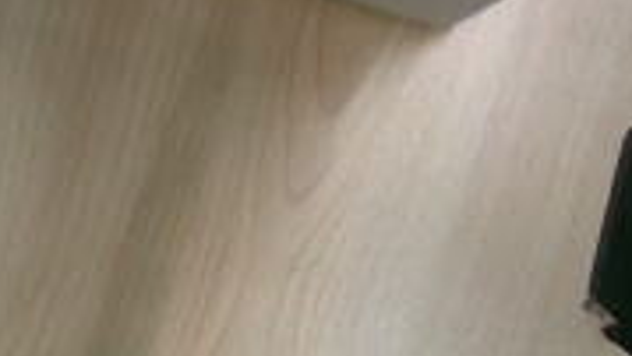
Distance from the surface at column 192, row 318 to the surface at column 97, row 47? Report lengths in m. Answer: 0.088 meters
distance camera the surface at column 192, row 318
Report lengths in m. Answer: 0.230 meters
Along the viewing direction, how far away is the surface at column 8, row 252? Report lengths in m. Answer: 0.221 meters
